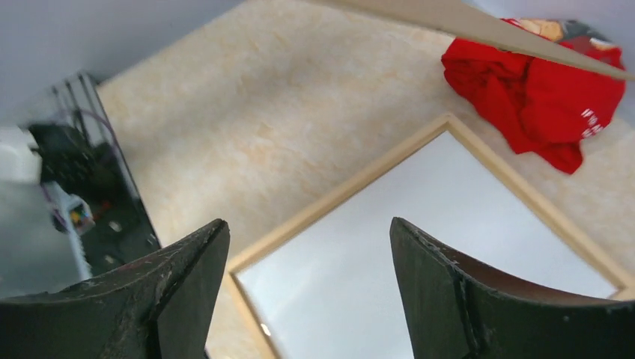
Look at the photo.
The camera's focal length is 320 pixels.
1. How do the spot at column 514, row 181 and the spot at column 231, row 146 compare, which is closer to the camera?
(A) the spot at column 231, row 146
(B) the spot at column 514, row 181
B
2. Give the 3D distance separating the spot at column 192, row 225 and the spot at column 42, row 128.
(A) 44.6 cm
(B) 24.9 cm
B
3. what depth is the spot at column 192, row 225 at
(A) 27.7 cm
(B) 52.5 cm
B
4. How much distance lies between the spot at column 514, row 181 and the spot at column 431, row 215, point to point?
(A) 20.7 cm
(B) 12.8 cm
B
